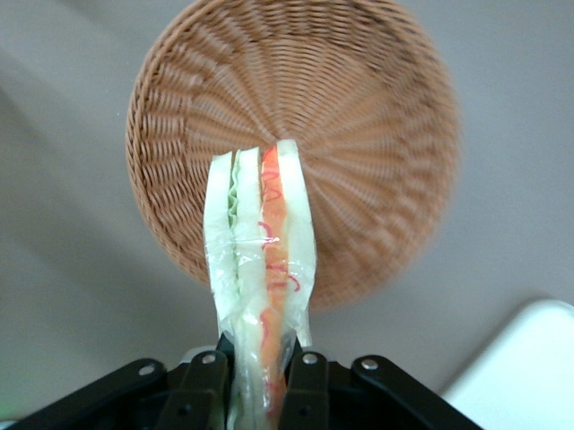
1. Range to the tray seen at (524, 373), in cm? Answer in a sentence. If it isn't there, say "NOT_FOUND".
The depth of the tray seen at (524, 373) is 36.3 cm.
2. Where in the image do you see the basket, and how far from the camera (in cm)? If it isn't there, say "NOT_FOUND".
(360, 135), 32.7 cm
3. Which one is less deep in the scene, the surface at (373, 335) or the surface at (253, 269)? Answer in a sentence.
When the surface at (373, 335) and the surface at (253, 269) are compared by distance to the camera, the closer is the surface at (253, 269).
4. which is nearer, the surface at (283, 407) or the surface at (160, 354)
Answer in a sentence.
Of the surface at (283, 407) and the surface at (160, 354), the one in front from the camera's view is the surface at (283, 407).
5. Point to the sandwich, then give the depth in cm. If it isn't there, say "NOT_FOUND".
(260, 261), 13.7 cm
